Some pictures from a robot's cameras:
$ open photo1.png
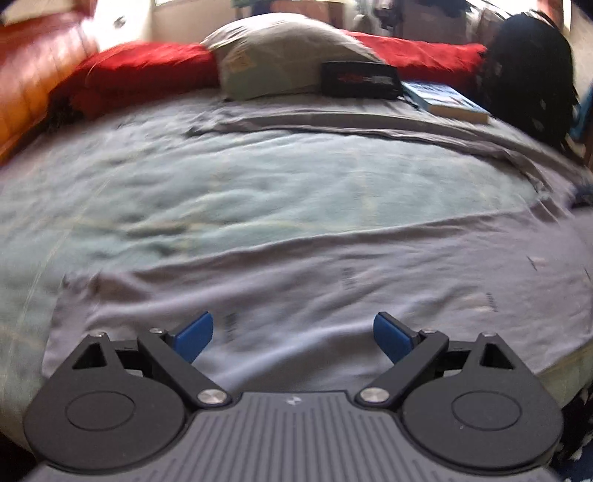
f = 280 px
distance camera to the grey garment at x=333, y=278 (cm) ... 18.9
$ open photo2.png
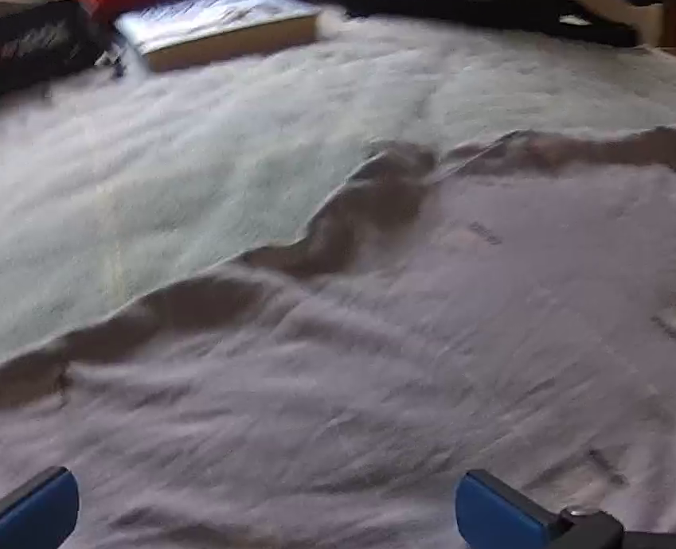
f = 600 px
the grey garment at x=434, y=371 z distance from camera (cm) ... 19.5
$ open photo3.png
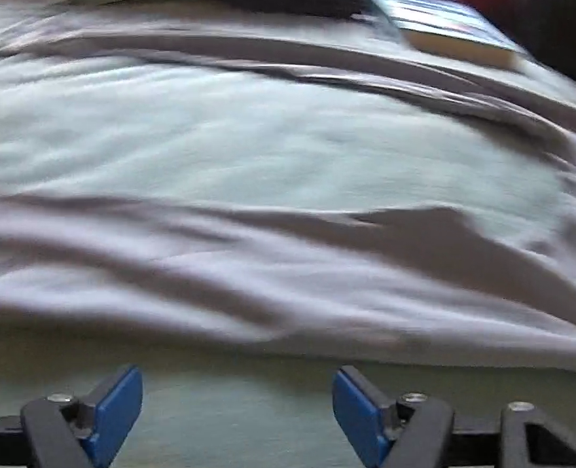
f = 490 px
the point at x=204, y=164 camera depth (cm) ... 30.1
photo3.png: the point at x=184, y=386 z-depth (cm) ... 18.3
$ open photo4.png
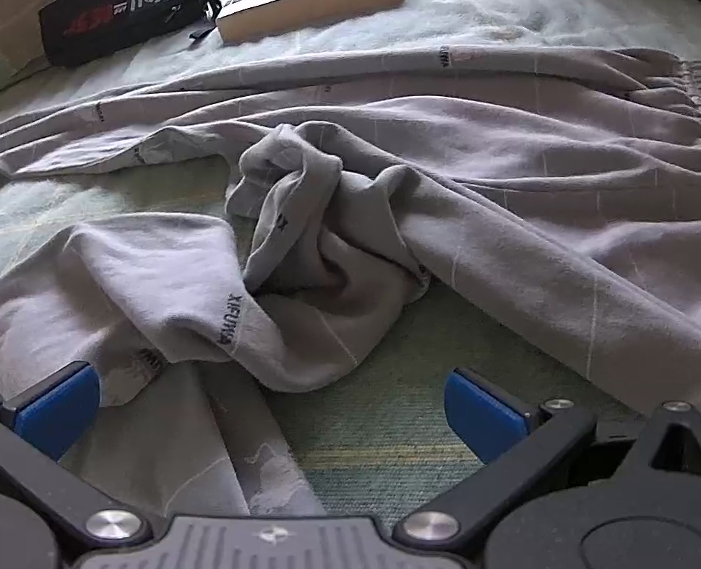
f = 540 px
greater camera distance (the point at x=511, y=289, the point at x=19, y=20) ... point at x=19, y=20
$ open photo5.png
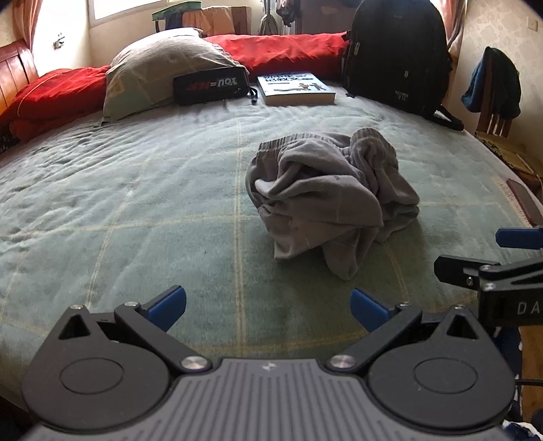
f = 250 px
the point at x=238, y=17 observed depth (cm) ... 136.0
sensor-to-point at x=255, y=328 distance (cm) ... 19.6
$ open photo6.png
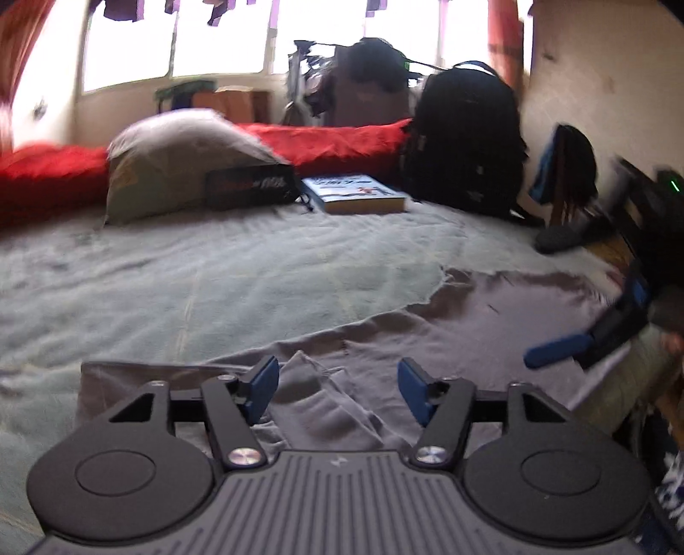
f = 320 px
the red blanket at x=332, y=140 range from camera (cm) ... 97.2
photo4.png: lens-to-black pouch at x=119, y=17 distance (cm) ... 51.7
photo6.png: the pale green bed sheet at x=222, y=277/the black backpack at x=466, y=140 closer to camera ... pale green bed sheet
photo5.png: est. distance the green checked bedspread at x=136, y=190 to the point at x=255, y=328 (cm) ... 25.8
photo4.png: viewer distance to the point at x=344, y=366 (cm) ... 18.4
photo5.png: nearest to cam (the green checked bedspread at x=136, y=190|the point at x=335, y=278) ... point at x=335, y=278
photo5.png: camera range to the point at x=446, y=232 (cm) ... 27.2
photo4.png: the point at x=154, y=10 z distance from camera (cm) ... 51.6
